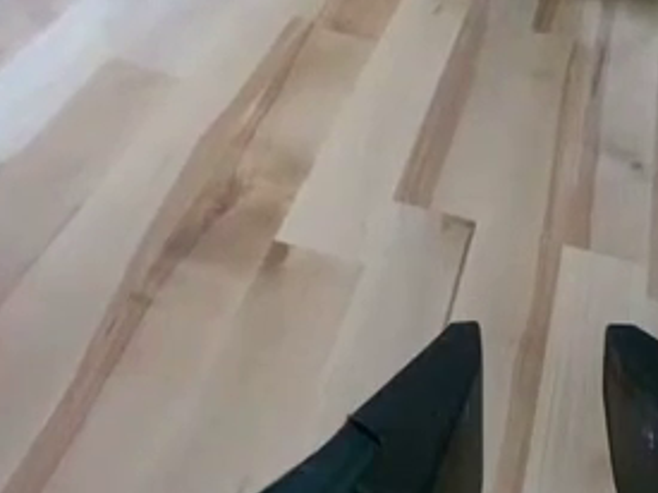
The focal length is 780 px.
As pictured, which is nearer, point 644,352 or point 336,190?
point 644,352

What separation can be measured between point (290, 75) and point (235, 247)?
0.129 meters

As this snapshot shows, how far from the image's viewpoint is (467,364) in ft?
0.294

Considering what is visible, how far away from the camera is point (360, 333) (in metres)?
0.332

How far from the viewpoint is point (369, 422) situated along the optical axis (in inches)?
2.99

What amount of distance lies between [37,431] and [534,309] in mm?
202

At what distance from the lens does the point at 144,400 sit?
311 mm

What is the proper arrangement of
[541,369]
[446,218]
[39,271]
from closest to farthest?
[541,369], [39,271], [446,218]

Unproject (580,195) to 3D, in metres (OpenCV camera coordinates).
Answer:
(0.131, -0.027, 0.390)

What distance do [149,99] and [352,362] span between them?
0.193 m

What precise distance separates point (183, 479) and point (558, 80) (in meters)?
0.312

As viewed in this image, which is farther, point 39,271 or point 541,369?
point 39,271

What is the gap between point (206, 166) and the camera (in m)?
0.396

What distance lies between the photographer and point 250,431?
30.2 centimetres

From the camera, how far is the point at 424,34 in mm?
480

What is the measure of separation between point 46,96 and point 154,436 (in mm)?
208

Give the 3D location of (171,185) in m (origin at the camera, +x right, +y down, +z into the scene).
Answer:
(-0.072, -0.029, 0.387)

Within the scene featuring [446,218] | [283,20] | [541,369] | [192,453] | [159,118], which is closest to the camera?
[192,453]

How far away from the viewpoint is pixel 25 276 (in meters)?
0.349

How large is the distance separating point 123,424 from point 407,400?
0.244 metres

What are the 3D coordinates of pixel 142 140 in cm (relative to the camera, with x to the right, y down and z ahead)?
(-9.0, -5.3, 40.6)

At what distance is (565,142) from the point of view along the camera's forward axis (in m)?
0.417

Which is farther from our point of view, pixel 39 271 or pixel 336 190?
pixel 336 190
